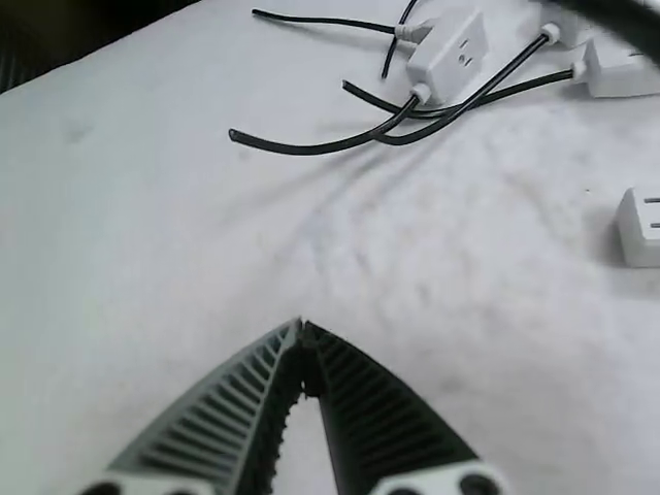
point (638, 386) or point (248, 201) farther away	point (248, 201)
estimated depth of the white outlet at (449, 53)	244mm
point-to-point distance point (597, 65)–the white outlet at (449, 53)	71mm
